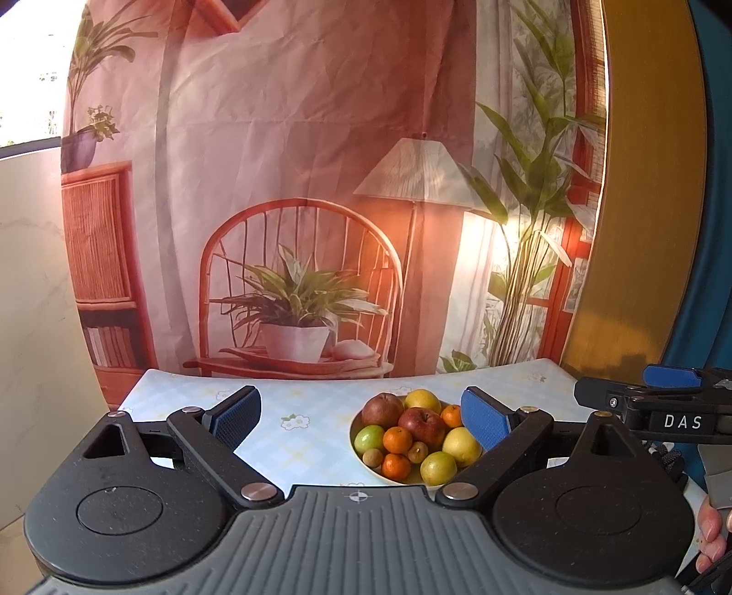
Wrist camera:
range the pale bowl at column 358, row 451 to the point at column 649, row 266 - 83 centimetres
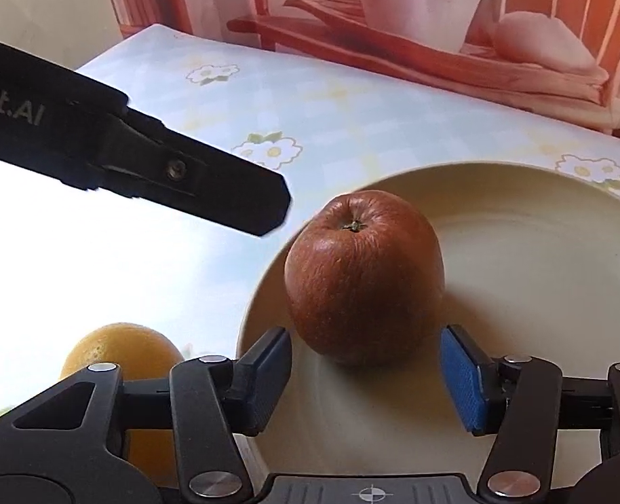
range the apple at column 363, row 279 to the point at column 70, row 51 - 97 centimetres
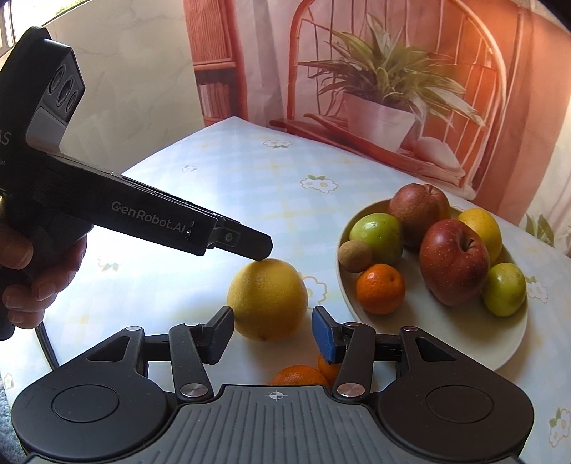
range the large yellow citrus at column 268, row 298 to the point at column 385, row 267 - 10 centimetres
